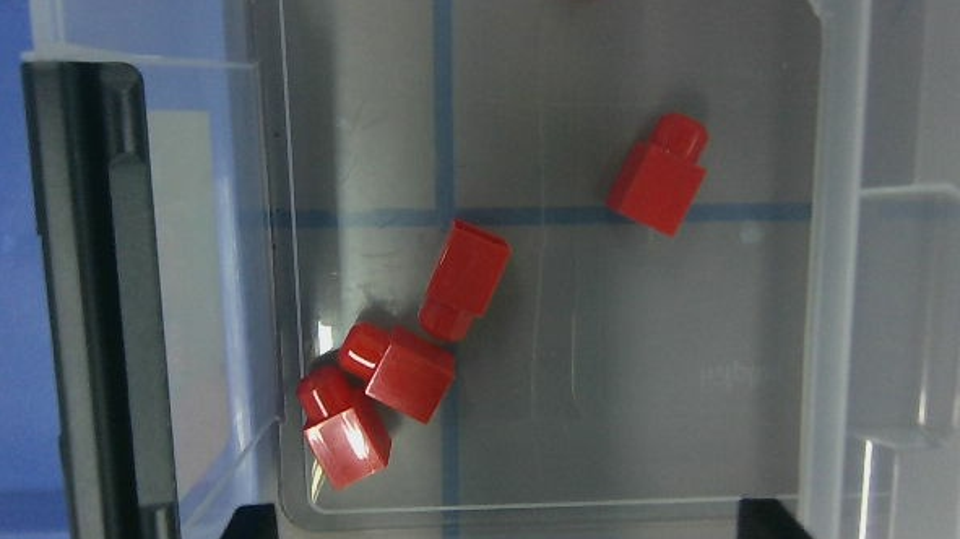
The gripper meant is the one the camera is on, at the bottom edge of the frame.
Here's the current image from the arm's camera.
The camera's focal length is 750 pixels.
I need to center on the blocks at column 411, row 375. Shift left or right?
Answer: Looks like left.
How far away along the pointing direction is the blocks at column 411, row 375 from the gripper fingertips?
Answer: 8.9 in ahead.
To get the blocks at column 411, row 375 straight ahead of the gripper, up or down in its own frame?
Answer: It's down in the gripper's frame.
